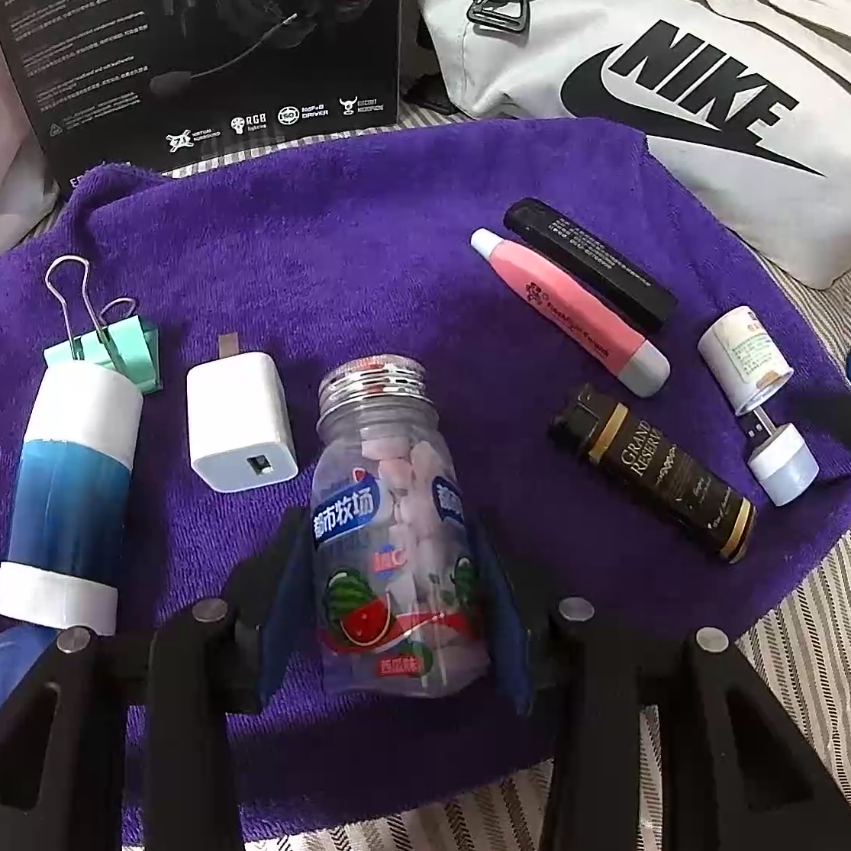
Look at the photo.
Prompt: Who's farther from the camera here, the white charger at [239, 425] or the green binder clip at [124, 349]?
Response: green binder clip

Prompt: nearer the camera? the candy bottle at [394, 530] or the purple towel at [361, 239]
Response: candy bottle

